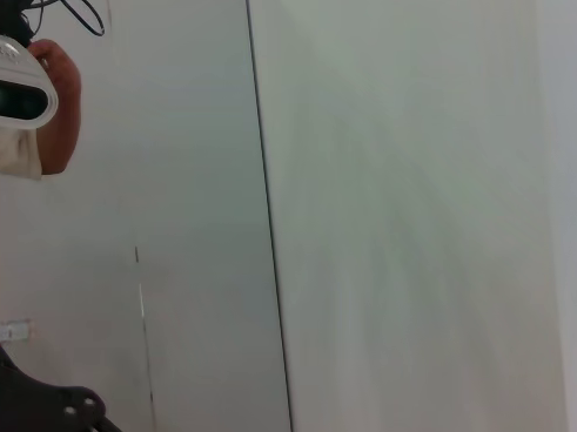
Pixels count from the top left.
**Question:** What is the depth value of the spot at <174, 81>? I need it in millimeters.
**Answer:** ~1632 mm

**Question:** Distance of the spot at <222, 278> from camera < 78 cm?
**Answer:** No

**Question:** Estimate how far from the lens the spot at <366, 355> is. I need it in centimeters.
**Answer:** ~137 cm

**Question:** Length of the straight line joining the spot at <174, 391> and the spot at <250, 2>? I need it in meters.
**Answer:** ~0.91 m

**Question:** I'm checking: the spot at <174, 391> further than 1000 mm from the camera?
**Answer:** Yes

